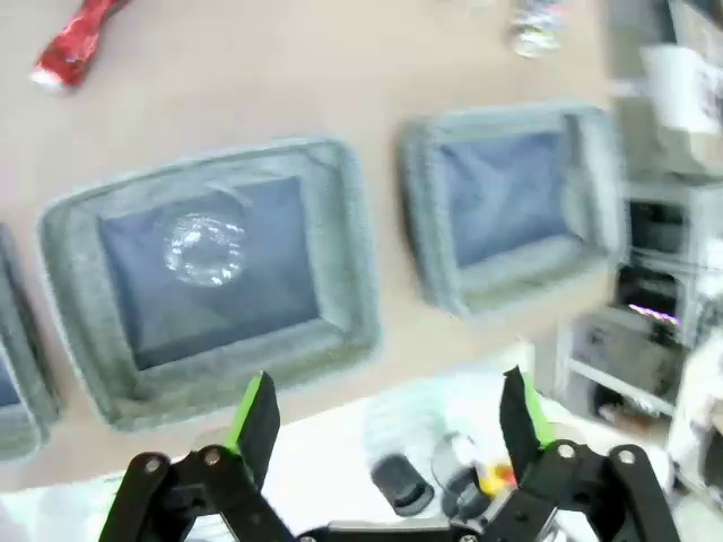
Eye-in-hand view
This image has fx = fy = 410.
Depth reading at pixel (573,348)?
195.5 centimeters
Depth reading at pixel (555,490)?
8.7 centimeters
Depth reading at pixel (114,140)?
32.6 centimeters
Depth reading at pixel (364,306)?
40.4 centimeters
Depth reading at pixel (629,101)?
181.6 centimeters
Depth reading at pixel (516,434)?
12.5 centimeters
